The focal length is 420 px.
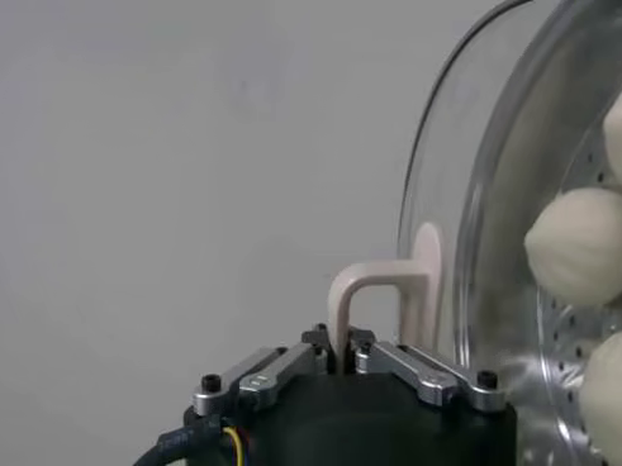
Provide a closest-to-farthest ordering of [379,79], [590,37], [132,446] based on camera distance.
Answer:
[590,37] < [379,79] < [132,446]

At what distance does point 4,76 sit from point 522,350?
0.672m

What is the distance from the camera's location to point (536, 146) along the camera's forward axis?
0.309 m

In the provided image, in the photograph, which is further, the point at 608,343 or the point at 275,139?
the point at 275,139

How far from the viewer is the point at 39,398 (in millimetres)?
558

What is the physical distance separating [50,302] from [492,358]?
0.543m

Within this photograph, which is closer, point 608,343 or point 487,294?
point 608,343

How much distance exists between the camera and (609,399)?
19.9 cm

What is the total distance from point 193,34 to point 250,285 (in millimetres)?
323

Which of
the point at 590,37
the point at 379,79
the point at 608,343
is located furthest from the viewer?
the point at 379,79

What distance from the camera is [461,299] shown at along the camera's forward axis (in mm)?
342

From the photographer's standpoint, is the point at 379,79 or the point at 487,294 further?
the point at 379,79

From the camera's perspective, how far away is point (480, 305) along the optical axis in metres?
0.339

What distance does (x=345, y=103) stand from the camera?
1.713ft

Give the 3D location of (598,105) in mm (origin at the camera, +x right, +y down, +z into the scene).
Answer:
(195, -86, 278)

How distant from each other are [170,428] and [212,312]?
0.170 m

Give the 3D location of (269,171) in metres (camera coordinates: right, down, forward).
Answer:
(-0.053, -0.078, 0.530)

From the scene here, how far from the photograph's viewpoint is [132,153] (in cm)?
53.6

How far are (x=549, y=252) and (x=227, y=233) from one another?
1.238 feet

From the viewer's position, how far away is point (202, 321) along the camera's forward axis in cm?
54.6

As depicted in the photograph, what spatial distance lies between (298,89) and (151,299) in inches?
13.02

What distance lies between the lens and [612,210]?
251 mm

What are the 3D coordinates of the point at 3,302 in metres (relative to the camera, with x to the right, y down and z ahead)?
(-0.414, 0.093, 0.556)
